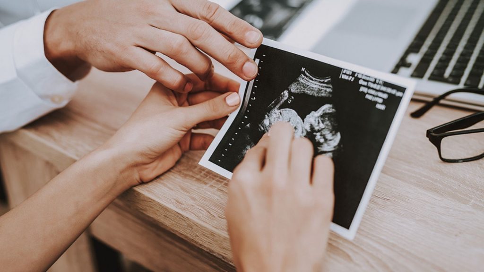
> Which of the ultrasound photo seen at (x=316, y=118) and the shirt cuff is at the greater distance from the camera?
The shirt cuff.
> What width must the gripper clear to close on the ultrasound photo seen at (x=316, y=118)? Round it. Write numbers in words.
Twelve centimetres.
